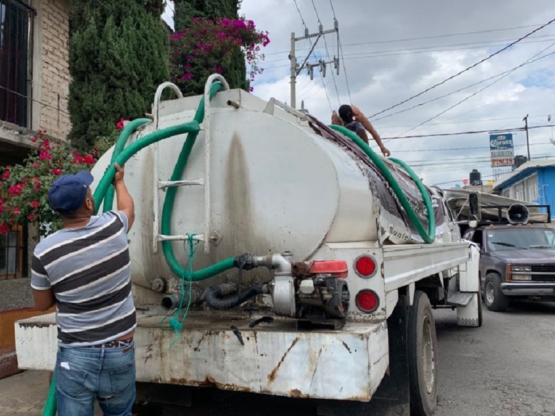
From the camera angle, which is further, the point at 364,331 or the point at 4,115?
the point at 4,115

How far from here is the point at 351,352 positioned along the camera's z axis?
2.72 m

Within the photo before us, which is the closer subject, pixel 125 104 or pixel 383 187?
pixel 383 187

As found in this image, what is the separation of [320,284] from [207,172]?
1.11m

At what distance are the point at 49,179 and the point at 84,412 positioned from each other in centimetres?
325

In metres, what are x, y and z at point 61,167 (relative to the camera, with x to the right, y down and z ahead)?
(-2.27, -0.42, 5.30)

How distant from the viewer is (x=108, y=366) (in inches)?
95.7

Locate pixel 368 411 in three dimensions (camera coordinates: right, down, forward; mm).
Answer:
(607, 1365, 3517)

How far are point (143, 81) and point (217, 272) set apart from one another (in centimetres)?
475

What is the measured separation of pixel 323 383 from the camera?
276 centimetres

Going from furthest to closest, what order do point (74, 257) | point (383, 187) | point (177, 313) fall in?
point (383, 187)
point (177, 313)
point (74, 257)

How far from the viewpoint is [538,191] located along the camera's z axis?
29.7 meters

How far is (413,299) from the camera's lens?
408 centimetres

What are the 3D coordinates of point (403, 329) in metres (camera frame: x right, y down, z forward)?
(0.91, 0.88, 3.84)

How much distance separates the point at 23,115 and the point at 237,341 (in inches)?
234

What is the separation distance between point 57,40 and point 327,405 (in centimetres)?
723

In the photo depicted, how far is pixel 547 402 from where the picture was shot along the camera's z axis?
5.00 m

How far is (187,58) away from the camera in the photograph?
9748mm

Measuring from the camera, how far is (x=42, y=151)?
17.7ft

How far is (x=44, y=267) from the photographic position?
238 centimetres

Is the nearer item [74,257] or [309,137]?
[74,257]

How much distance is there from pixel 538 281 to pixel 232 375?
887 centimetres

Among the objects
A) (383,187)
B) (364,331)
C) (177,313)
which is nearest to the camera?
(364,331)
